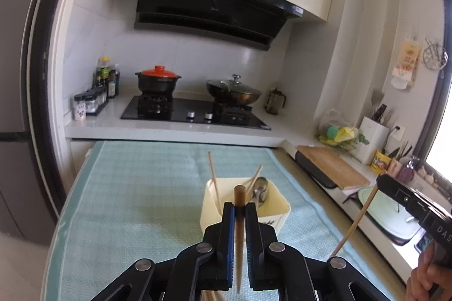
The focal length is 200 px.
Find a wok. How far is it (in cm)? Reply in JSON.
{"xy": [233, 90], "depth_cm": 93.5}
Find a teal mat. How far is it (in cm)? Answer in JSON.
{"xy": [137, 209], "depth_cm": 44.0}
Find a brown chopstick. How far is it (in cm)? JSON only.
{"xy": [239, 234], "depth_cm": 11.7}
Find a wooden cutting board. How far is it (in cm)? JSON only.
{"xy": [334, 167], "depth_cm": 74.3}
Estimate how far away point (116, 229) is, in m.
0.366
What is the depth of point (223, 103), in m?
1.033
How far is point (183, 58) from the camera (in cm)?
111.3
